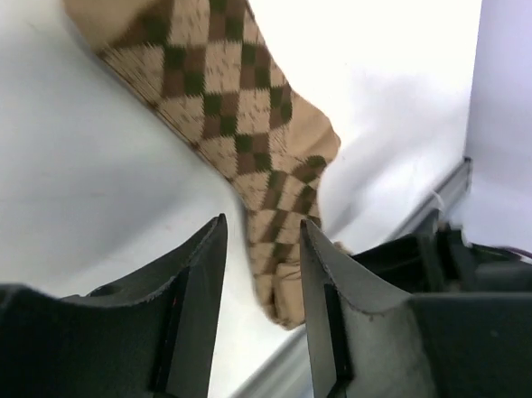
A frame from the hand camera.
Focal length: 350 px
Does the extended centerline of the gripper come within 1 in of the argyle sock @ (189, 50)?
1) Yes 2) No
2)

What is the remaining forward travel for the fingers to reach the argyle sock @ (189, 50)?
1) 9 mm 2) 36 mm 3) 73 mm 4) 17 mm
3)

